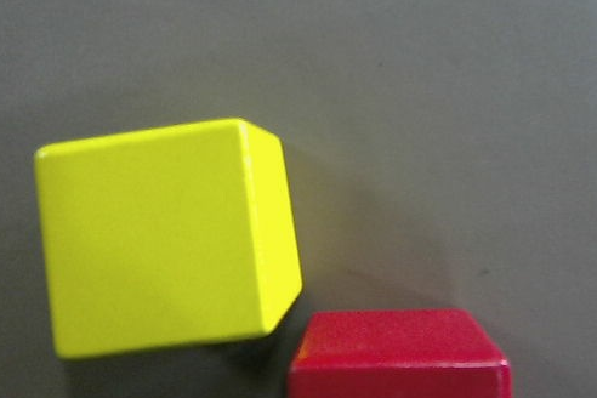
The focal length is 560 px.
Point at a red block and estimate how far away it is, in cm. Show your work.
Location: (386, 381)
Opposite edges: (289, 381), (510, 381)
Size in pixels = 510 - 289 = 221 px
True size ≈ 4.6 cm
Distance from the camera = focal length * true size / size in pixels = 560 * 4.6 / 221 = 11.7 cm
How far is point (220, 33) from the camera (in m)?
0.18
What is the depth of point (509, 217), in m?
0.17
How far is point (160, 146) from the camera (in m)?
0.13
